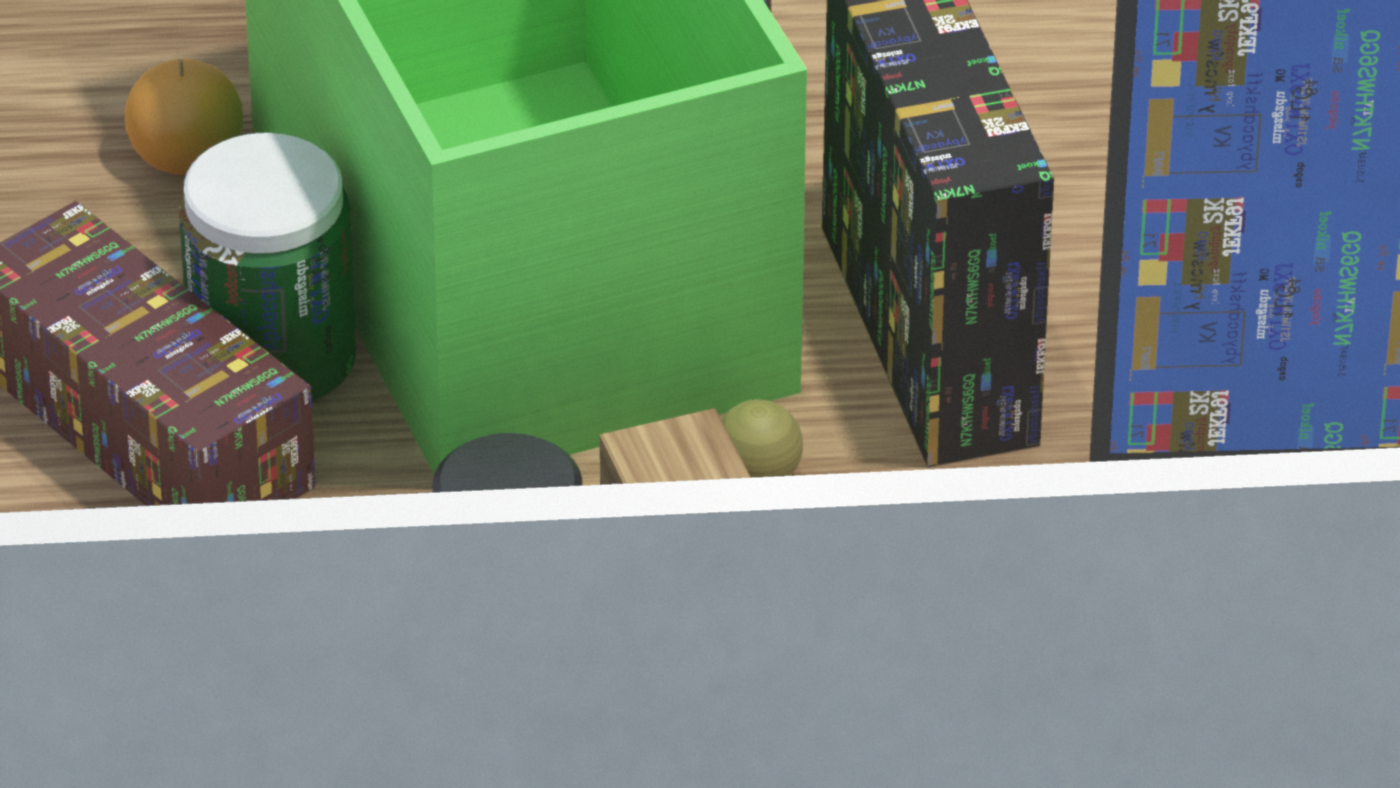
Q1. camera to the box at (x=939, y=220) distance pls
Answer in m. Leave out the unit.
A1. 3.30

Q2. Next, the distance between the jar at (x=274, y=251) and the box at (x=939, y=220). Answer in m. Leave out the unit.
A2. 0.34

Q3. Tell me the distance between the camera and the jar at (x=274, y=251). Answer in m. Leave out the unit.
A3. 3.36

